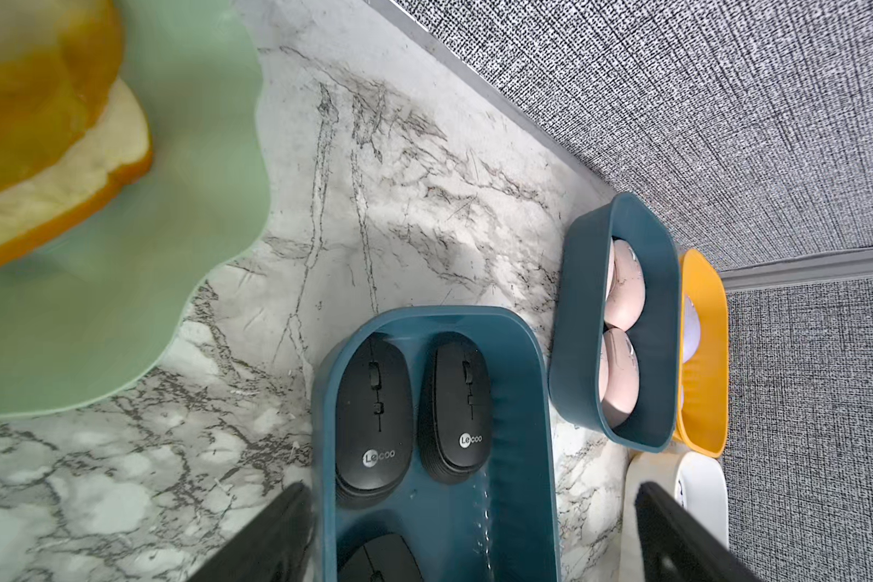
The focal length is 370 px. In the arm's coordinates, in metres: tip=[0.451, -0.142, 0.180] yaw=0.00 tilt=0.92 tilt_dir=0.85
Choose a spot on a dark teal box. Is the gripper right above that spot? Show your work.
Dark teal box: at (522, 468)
Where the gripper would land: (327, 439)
Gap right in the image ≈ 0.155 m
Gap up in the image ≈ -0.041 m
Image right, in the arm's axes = (cos(yaw), sin(yaw)) = (cos(0.00), sin(0.00)) = (1.000, 0.000)
Image up, in the arm's axes = (-sin(yaw), cos(yaw)) = (0.000, 1.000)
Move = gap right · image right + gap up · image up = 0.155 · (1.000, 0.000) + (-0.041) · (0.000, 1.000) = (0.155, -0.041) m
Goal = tip + move = (0.451, -0.142) + (0.155, -0.041) = (0.606, -0.183) m
Distance to move = √(0.155² + (-0.041)²) = 0.160 m
Lined up (within 0.02 m)? 0.160 ≥ 0.02, so no
